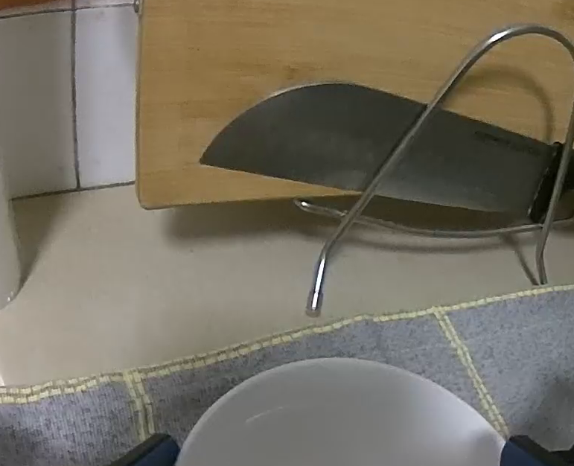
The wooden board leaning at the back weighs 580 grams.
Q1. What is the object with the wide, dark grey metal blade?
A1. A large kitchen knife

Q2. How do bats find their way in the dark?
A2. Many bats make high-pitched sounds and listen for the echoes.

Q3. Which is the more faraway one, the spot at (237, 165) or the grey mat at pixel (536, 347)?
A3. the grey mat at pixel (536, 347)

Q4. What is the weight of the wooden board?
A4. 580 grams

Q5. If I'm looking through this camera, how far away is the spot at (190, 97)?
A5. 20 cm

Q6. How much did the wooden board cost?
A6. Can't tell from the photo

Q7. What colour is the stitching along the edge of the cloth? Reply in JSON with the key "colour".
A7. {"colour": "yellow"}

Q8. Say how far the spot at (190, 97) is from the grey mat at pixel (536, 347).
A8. 21 cm

